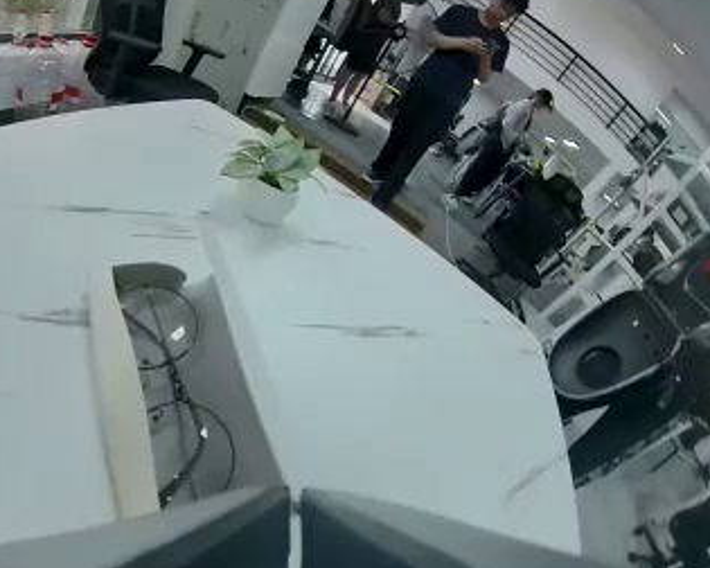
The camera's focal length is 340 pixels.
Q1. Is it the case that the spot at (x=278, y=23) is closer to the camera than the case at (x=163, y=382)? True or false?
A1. False

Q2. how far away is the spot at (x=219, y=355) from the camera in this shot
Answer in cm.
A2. 19.3 centimeters

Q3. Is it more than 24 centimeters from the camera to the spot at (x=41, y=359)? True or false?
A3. False

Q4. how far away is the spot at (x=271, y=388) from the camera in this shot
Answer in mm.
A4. 203 millimeters

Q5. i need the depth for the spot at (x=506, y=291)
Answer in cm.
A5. 299.8 centimeters

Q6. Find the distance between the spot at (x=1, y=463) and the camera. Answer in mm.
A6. 88 millimeters

